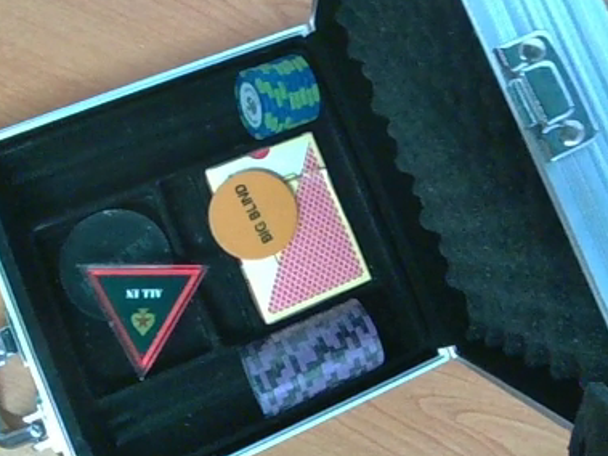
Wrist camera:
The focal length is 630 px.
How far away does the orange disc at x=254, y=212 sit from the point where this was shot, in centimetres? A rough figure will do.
In this image, the depth of the orange disc at x=254, y=212 is roughly 35 centimetres.
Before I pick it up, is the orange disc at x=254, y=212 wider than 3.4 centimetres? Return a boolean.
True
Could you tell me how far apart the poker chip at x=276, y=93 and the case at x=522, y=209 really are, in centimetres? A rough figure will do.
Between the poker chip at x=276, y=93 and the case at x=522, y=209, the distance is 17 centimetres.
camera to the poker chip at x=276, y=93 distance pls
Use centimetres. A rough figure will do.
Looking through the camera, the poker chip at x=276, y=93 is about 34 centimetres away.
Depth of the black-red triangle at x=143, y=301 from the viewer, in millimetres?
The black-red triangle at x=143, y=301 lies at roughly 339 millimetres from the camera.
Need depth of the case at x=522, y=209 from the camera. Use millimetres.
The distance from the camera to the case at x=522, y=209 is 211 millimetres.
